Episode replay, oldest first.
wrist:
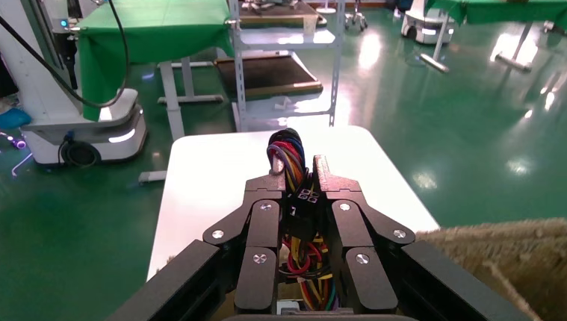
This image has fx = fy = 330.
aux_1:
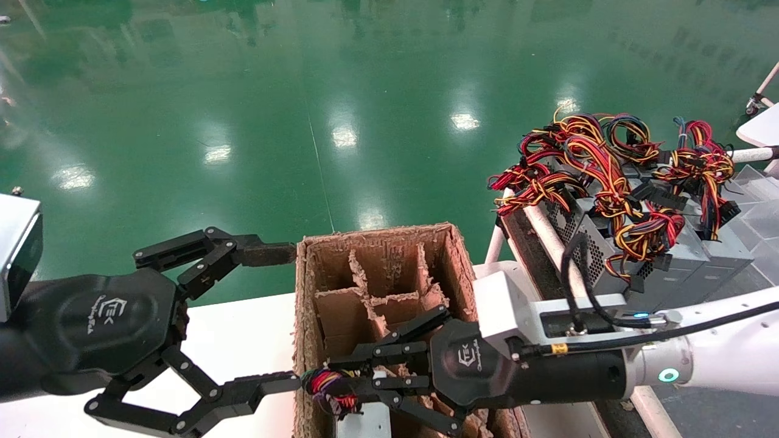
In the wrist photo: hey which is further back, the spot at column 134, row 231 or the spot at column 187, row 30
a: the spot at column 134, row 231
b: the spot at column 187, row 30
a
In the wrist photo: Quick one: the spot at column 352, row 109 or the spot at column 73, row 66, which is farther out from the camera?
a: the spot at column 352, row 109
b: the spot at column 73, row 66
a
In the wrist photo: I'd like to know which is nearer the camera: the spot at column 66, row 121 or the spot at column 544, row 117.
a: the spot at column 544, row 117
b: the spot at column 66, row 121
b
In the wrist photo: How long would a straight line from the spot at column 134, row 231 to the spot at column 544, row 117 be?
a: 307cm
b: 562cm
a
